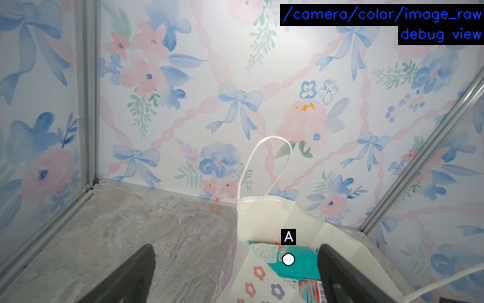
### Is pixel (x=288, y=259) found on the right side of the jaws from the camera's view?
yes

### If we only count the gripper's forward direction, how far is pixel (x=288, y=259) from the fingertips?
9.9 cm

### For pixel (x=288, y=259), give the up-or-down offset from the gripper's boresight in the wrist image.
16.1 cm down

